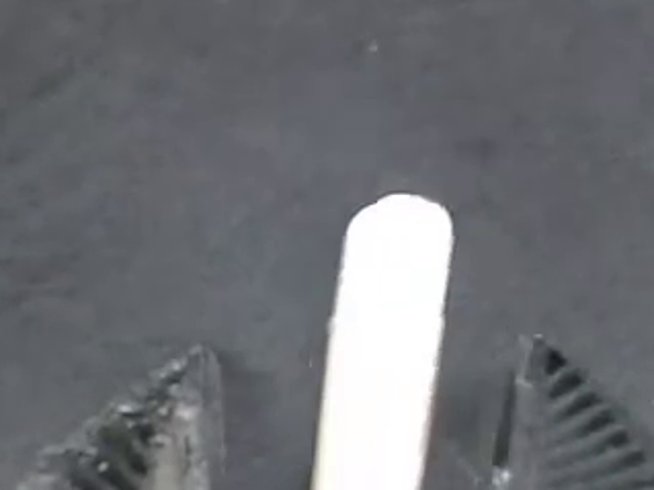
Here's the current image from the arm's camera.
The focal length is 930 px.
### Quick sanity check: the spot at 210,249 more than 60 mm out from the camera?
Yes

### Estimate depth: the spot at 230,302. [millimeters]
That's 136 mm.

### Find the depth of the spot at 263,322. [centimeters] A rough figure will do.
Close to 14 cm.

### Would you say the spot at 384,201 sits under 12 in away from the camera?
Yes

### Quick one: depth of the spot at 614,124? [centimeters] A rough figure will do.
Its depth is about 15 cm.

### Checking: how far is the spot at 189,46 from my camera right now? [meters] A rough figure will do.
Looks like 0.13 m.

